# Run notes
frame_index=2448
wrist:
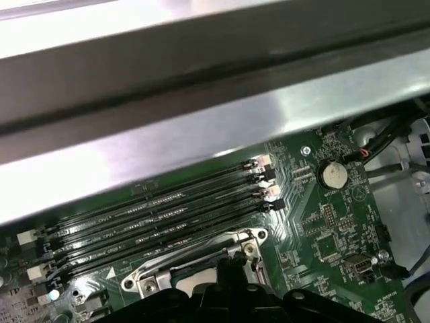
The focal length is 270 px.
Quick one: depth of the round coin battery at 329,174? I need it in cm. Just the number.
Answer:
19.7
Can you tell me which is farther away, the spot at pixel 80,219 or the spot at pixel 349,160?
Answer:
spot at pixel 349,160
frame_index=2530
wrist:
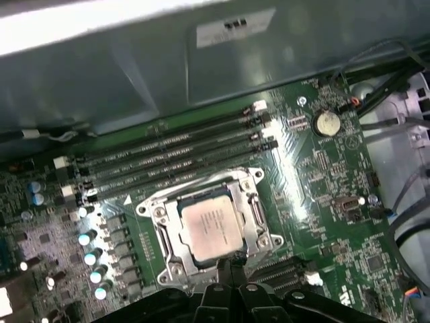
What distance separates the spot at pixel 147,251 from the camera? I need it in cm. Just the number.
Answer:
20.6
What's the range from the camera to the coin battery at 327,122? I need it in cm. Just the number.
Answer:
21.5
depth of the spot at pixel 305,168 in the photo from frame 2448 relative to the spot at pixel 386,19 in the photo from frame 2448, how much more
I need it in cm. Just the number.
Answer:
16.0
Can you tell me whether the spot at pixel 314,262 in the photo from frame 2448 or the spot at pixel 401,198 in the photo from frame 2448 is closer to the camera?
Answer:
spot at pixel 314,262 in the photo from frame 2448
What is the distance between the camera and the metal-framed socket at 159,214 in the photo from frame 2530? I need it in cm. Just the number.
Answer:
20.2
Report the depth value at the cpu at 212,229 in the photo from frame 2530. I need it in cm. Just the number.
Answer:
20.2
